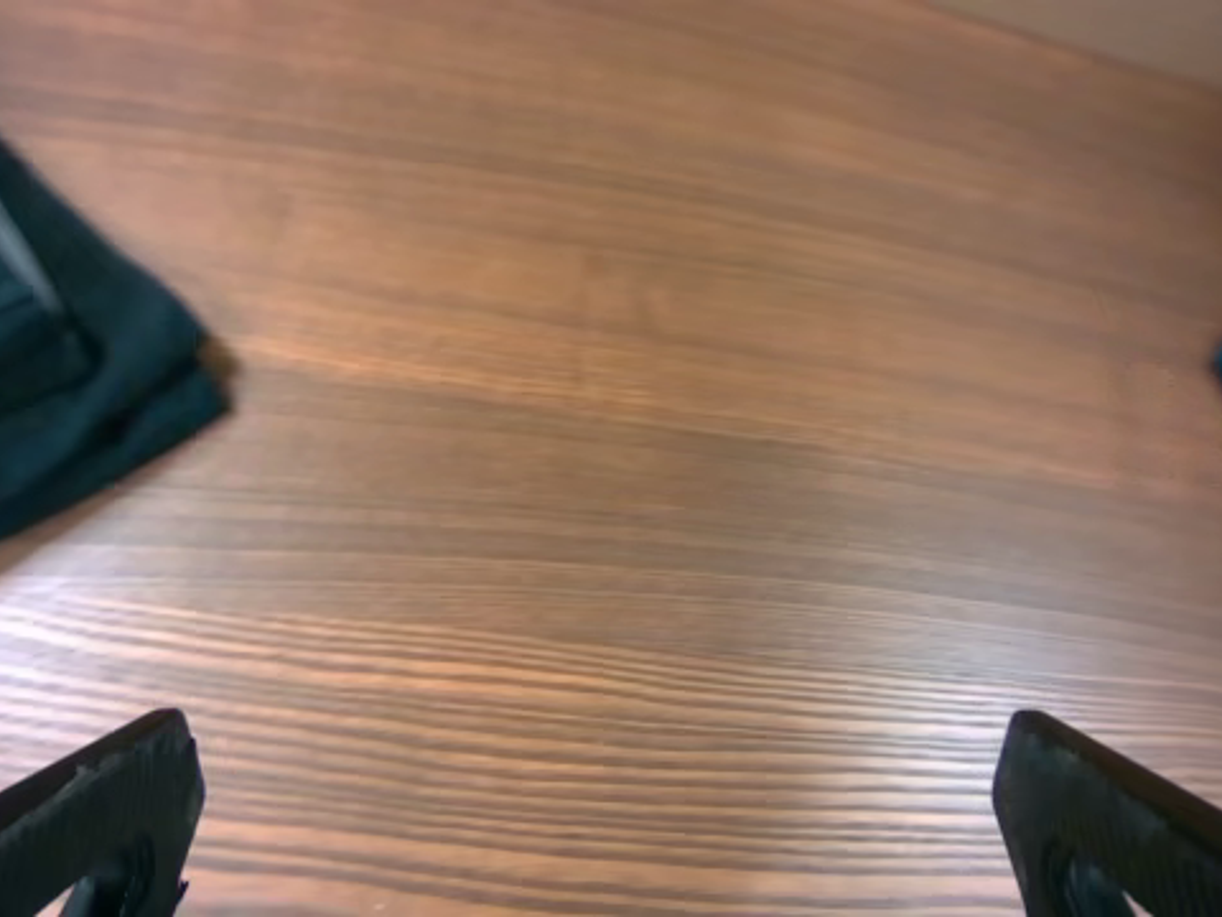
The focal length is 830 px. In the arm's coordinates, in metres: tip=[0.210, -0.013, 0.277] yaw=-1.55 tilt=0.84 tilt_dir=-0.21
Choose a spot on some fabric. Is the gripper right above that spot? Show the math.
Fabric: at (1, 378)
Where the gripper would land: (432, 764)
Gap right in the picture ≈ -0.180 m
Gap up in the picture ≈ 0.137 m
Picture right, in the arm's axes = (cos(yaw), sin(yaw)) = (cos(-1.55), sin(-1.55)) = (0.021, -1.000)
Picture up, in the arm's axes = (-sin(yaw), cos(yaw)) = (1.000, 0.021)
Move = gap right × picture right + gap up × picture up = -0.180 × (0.021, -1.000) + 0.137 × (1.000, 0.021) = (0.133, 0.183) m
Target = tip + move = (0.210, -0.013) + (0.133, 0.183) = (0.343, 0.170) m
Distance to move = √(0.133² + 0.183²) = 0.226 m
Lined up (within 0.02 m)? 0.226 ≥ 0.02, so no
